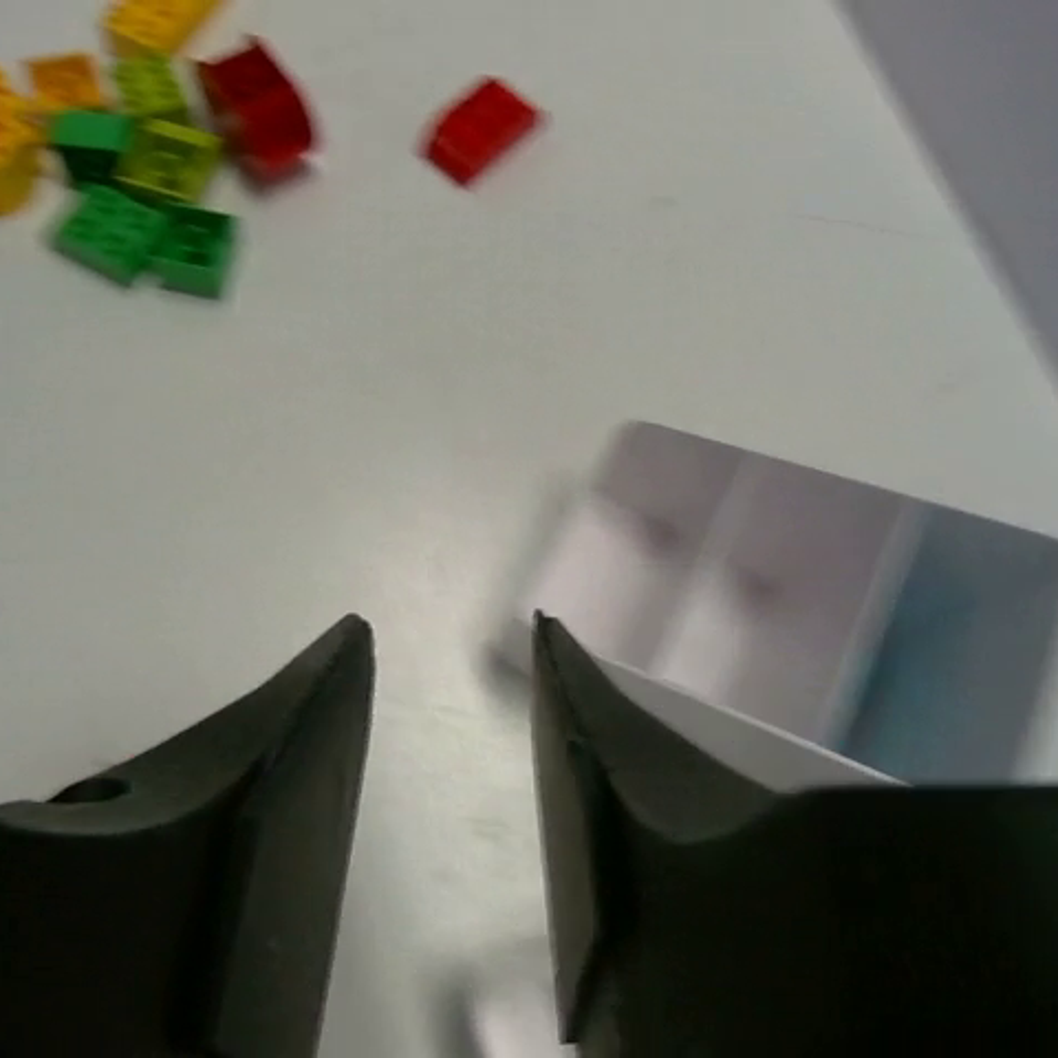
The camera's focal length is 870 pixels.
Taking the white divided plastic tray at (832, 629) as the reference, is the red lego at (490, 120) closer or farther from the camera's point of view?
Farther
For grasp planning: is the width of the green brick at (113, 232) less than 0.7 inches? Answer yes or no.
No
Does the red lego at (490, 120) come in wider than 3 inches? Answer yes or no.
No
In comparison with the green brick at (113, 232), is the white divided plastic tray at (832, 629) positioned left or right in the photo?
Right
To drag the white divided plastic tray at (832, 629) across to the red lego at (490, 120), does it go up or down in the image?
Up
